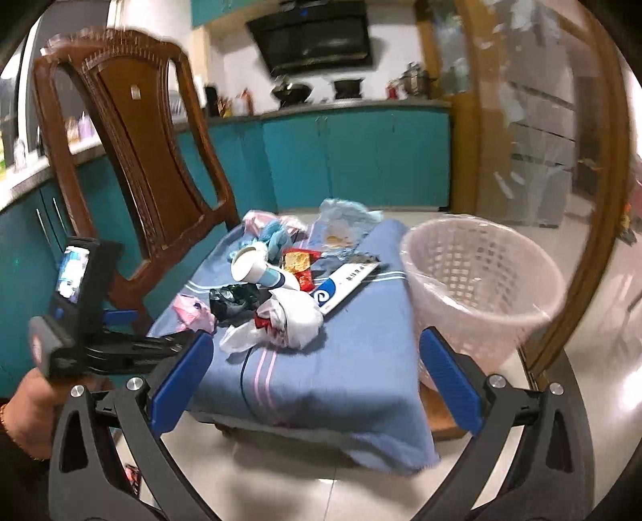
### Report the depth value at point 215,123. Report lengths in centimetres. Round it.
101 centimetres.

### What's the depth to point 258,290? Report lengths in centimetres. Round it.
34 centimetres.

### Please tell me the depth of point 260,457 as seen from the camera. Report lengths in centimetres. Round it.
48 centimetres.

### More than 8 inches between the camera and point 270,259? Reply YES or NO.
YES.

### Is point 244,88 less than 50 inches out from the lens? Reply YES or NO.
NO.

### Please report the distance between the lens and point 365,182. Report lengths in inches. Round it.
63 inches.

